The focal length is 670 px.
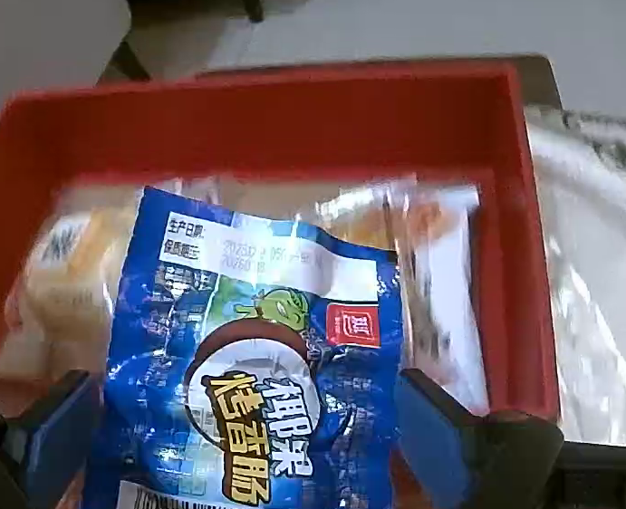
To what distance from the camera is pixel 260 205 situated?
372mm

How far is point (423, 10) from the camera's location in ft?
3.139

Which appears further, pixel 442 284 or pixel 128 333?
pixel 442 284

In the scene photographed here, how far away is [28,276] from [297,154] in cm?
16.2

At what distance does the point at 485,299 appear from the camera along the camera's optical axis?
31.4 cm

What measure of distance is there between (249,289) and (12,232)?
26.8 centimetres

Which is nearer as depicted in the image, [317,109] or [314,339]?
[314,339]

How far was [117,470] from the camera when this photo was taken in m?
0.123

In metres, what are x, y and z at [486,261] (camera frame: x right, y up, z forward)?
(0.086, -0.004, 0.328)

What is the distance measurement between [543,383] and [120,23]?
0.751 metres

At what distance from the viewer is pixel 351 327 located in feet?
0.476

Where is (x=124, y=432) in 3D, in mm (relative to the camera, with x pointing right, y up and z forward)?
(-37, -35, 126)

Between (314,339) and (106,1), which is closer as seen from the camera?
(314,339)

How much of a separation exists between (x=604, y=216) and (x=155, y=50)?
0.808 meters

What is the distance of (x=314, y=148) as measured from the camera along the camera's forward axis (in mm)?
367

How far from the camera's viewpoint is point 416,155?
36.3 centimetres

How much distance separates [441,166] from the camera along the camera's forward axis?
1.204ft
